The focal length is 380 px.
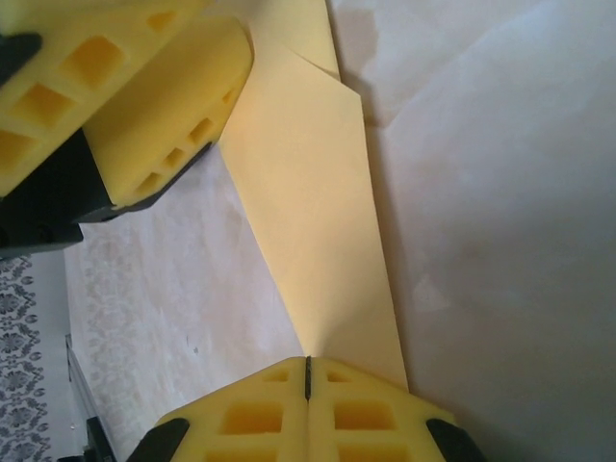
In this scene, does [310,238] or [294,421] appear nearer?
[294,421]

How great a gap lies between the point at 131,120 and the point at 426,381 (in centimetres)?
9.9

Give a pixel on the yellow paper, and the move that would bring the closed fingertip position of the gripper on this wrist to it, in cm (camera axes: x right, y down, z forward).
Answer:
(308, 202), offset (-0.1, -4.4, 0.3)

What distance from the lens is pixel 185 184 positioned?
16.1 centimetres

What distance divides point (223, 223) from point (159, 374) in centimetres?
12.9

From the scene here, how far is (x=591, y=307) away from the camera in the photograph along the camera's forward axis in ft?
0.173

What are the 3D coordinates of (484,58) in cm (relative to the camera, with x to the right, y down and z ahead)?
(2.9, -2.9, 6.1)

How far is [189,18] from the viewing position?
74 millimetres

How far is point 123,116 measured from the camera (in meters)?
0.104

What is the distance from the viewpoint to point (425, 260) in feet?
0.240

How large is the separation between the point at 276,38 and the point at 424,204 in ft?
0.207

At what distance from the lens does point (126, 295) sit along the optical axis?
0.262 metres

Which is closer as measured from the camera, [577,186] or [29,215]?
[577,186]

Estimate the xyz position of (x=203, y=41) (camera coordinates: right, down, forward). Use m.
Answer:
(-0.029, -0.053, 0.103)

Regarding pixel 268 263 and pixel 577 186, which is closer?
pixel 577 186

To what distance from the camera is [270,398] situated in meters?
0.071

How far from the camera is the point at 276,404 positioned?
70mm

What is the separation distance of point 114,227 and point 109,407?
0.634 feet
